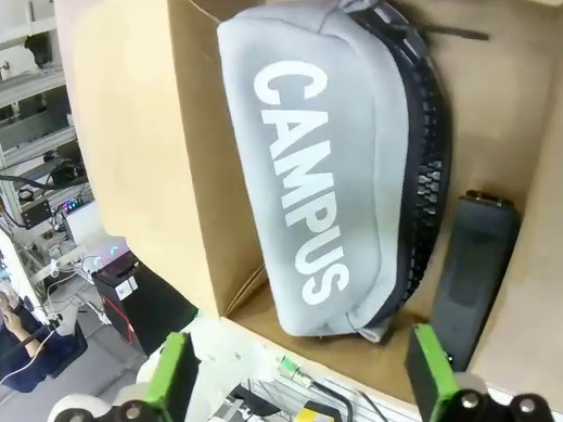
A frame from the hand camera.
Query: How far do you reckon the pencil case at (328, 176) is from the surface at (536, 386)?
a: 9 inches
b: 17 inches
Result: a
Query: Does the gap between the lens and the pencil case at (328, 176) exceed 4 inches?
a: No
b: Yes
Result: b
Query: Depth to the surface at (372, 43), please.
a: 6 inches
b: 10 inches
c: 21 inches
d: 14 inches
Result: a
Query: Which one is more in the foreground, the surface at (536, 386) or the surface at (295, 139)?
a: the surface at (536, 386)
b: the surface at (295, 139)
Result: b
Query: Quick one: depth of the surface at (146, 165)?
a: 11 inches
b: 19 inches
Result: a
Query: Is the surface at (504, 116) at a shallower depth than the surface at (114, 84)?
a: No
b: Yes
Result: b
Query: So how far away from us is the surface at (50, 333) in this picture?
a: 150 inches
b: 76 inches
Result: b
